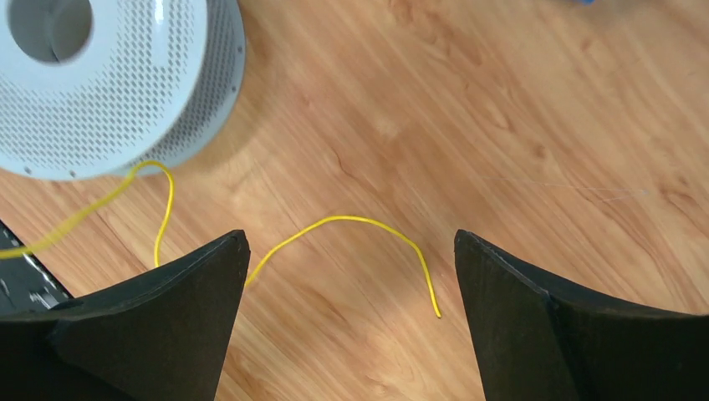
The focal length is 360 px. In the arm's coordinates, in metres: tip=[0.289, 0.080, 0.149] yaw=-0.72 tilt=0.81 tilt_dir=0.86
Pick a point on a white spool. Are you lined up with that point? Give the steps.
White spool: pixel (121, 70)
Spot straight below the gripper: (347, 210)
Gap right in the picture ≈ -0.135 m
Gap up in the picture ≈ 0.092 m
Picture right, in the arm's axes = (cos(yaw), sin(yaw)) = (cos(-0.72), sin(-0.72)) = (0.752, -0.659)
Picture up, in the arm's axes = (-sin(yaw), cos(yaw)) = (0.659, 0.752)
Move = gap right * picture right + gap up * picture up = -0.135 * (0.752, -0.659) + 0.092 * (0.659, 0.752) = (-0.041, 0.158) m
Target = tip + move = (0.289, 0.080) + (-0.041, 0.158) = (0.248, 0.238) m
Distance to move = sqrt((-0.041)^2 + 0.158^2) = 0.163 m
Lined up (within 0.02 m)? 0.163 >= 0.02, so no
